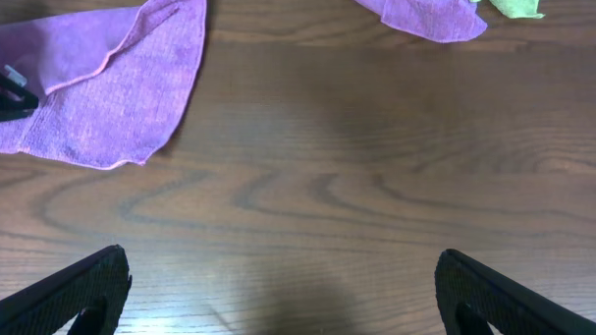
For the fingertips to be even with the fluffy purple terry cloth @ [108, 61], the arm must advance thirty-five centimetres.
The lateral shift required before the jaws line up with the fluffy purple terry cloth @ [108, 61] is twenty-two centimetres to the left.
